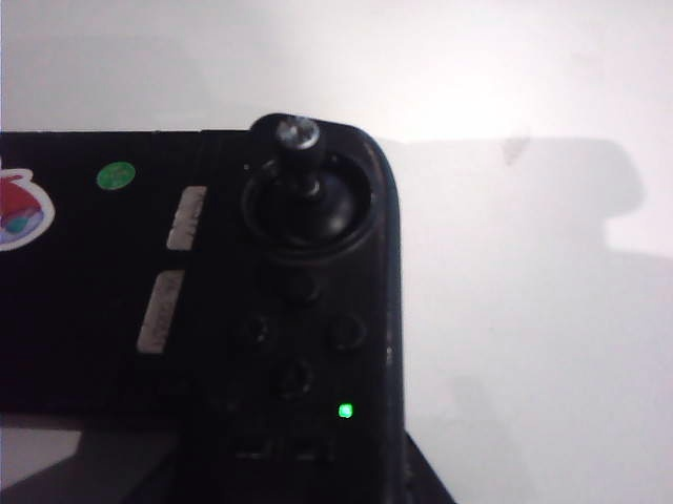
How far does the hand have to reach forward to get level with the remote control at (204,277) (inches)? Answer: 0.9 inches
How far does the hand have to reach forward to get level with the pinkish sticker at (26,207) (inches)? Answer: 2.1 inches
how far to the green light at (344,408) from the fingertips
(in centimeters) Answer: 1.9 centimeters
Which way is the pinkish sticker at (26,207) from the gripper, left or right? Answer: left
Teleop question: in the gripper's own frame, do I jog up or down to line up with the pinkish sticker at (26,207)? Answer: up
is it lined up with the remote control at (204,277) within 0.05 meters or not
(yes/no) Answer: yes
